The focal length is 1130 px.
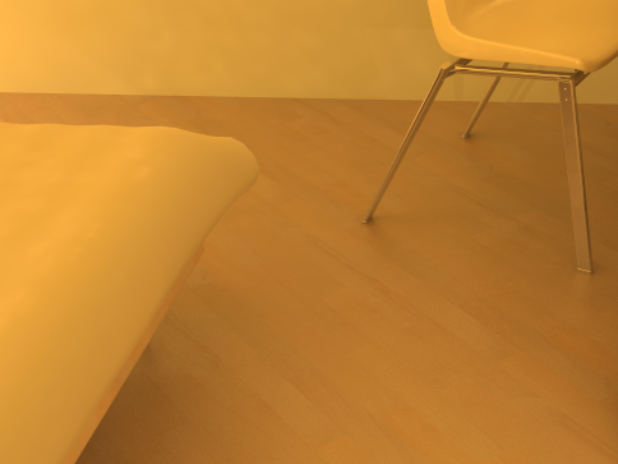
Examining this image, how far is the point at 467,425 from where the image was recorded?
190 centimetres

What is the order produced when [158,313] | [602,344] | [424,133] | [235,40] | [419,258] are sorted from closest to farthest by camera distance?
1. [158,313]
2. [602,344]
3. [419,258]
4. [424,133]
5. [235,40]

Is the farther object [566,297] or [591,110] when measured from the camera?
[591,110]

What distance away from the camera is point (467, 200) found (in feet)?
8.56

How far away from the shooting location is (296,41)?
3146 mm

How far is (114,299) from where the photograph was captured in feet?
5.43

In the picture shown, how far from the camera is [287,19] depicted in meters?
3.12

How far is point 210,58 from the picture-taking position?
127 inches

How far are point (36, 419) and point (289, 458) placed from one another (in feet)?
1.82

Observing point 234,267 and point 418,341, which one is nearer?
point 418,341

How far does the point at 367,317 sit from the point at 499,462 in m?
0.50

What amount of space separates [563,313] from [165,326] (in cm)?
78

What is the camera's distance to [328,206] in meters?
2.64

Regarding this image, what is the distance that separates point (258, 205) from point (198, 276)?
328 millimetres

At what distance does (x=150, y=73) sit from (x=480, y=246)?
1297 mm

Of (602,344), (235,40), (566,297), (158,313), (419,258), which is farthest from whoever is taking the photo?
(235,40)

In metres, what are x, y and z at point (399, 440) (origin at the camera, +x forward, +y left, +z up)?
(1.88, -0.15, -0.35)

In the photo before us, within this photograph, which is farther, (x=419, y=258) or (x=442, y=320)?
(x=419, y=258)

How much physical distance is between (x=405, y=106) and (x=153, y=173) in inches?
53.0

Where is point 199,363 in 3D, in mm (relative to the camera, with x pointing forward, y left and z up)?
(2134, 204, -248)

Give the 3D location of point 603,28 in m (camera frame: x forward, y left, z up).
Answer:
(2.31, -0.60, 0.41)

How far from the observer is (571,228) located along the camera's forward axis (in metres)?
2.45

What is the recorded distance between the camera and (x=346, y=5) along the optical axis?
306 cm
